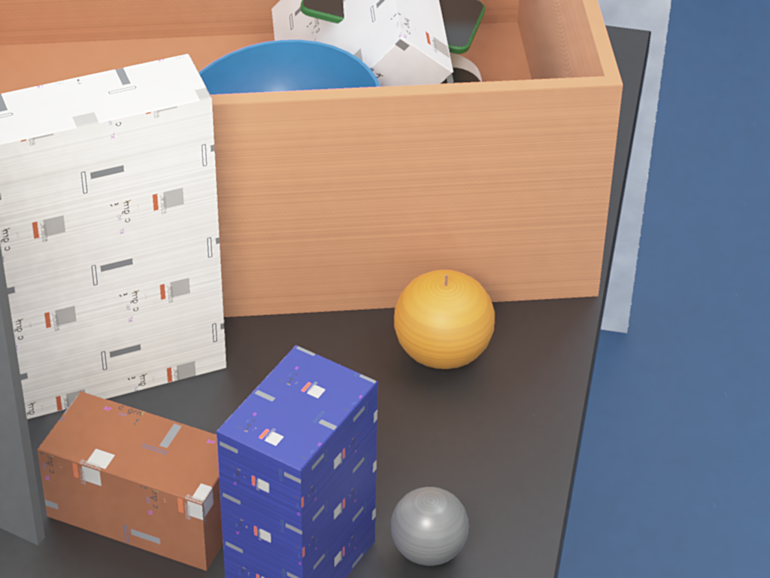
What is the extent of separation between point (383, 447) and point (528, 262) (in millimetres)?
209

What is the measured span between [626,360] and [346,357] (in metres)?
0.988

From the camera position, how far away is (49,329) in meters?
1.541

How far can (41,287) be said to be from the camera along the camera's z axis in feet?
4.958

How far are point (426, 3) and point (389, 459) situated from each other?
441mm

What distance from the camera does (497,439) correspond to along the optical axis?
1.586 m

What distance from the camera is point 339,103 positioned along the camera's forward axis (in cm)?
154.4

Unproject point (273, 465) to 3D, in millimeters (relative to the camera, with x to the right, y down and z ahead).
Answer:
(-73, 116, 1346)

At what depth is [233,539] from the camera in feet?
4.678

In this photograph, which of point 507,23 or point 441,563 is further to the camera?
point 507,23

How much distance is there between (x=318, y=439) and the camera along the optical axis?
1352 millimetres

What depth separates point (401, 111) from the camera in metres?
1.554

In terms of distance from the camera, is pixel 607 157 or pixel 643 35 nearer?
pixel 607 157

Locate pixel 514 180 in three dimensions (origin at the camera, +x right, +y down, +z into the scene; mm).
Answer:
(102, -86, 1612)

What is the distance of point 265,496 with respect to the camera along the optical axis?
137.2 cm

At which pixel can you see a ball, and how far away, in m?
[429, 526], 1.455 m

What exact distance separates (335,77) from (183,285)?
275mm

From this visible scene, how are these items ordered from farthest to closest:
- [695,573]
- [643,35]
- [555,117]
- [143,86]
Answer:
[695,573], [643,35], [555,117], [143,86]
